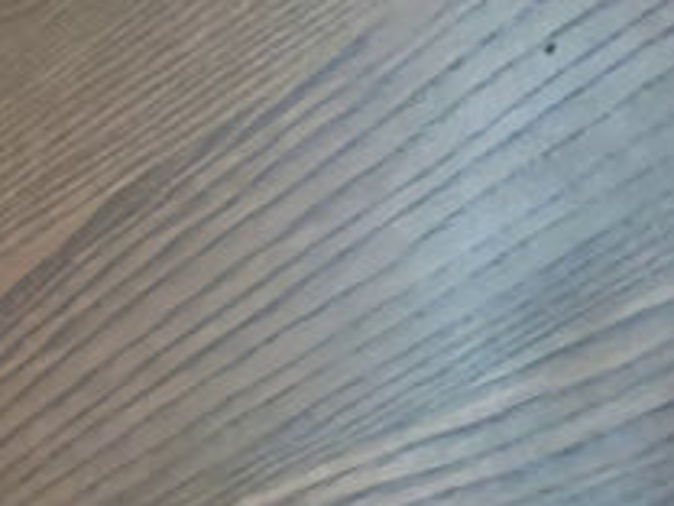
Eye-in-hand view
**Question:** Estimate how far from the lens point [510, 303] is. (Unit: centimeters) Round it.
**Answer:** about 35 cm

**Question:** Camera-to-point [319, 426] range? (Unit: centimeters) Round it.
**Answer:** about 37 cm

**Question:** What depth does the camera see point [196, 225] at? (Unit: centimeters) Round it.
**Answer:** about 38 cm

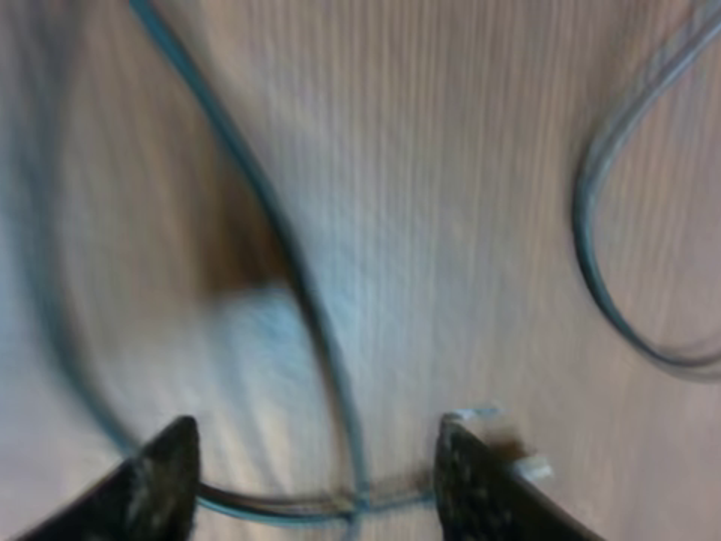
**Question:** Estimate how far from the lens point [476, 350] is. (Unit: centimeters) Round it.
**Answer:** about 17 cm

**Question:** Camera-to-point [595, 214] range? (Unit: centimeters) Round it.
**Answer:** about 17 cm

**Question:** What depth does the camera see point [123, 211] at? (Unit: centimeters) Round it.
**Answer:** about 10 cm

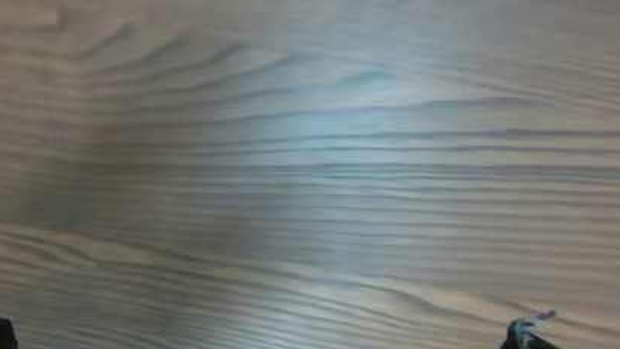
**Question:** Estimate how far from the lens point [35, 100] is. (Unit: centimeters) Round it.
**Answer:** about 26 cm

**Question:** Camera-to-point [301, 210] range? (Unit: centimeters) Round it.
**Answer:** about 28 cm

**Question:** What depth does the camera see point [494, 64] at? (Unit: centimeters) Round it.
**Answer:** about 30 cm

